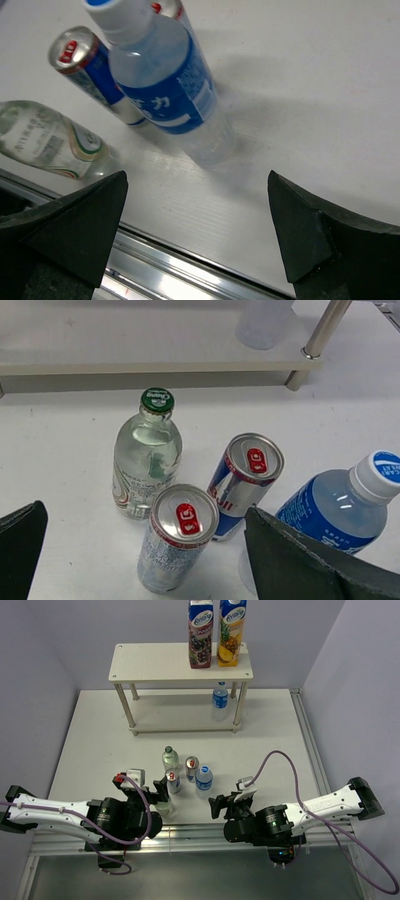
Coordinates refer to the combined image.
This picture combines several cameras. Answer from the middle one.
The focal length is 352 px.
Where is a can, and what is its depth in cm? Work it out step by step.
Pixel: (178, 535)
Edges: (146, 530), (203, 549)
Span in pixels = sqrt((203 - 146)**2 + (549 - 530)**2) = 60 px
Physical span ~ 4.6 cm
Depth = focal length * physical span / span in pixels = 352 * 4.6 / 60 = 27.0 cm
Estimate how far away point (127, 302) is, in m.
0.538
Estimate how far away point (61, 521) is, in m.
0.391
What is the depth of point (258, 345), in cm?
51.1
